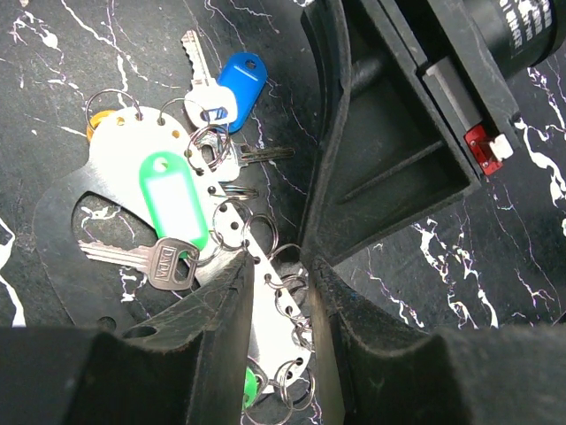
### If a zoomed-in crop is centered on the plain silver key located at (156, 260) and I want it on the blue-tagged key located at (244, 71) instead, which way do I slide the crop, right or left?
right

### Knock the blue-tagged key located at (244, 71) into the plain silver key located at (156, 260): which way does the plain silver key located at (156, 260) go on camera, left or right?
left

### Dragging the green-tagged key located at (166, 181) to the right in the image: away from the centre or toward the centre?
toward the centre

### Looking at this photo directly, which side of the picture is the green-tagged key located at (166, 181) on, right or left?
left

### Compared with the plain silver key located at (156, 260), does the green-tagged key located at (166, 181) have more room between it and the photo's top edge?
no

